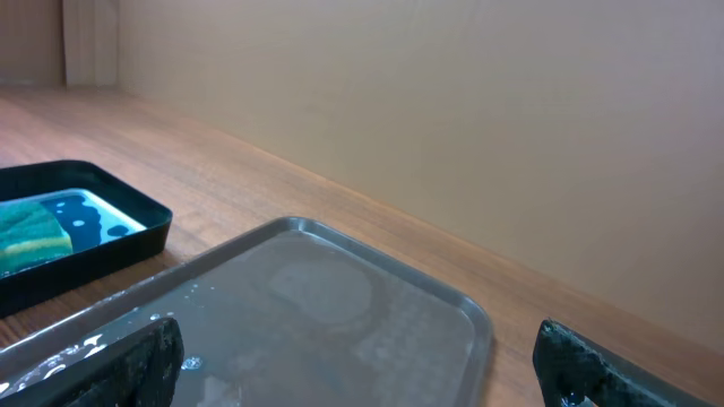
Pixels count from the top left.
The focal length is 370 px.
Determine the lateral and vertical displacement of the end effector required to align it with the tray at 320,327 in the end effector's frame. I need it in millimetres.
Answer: left: 38 mm, down: 188 mm
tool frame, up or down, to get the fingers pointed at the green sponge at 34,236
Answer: down
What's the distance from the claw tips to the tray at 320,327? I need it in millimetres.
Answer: roughly 279 mm
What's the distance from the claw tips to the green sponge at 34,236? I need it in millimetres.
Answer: roughly 378 mm
